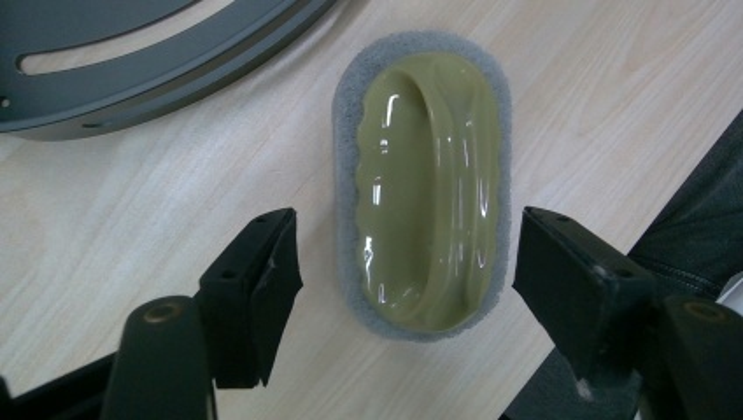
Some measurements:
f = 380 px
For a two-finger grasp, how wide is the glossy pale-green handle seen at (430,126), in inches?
2.1 in

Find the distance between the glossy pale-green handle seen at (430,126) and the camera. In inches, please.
5.6 in

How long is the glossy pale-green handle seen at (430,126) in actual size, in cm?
10.8 cm

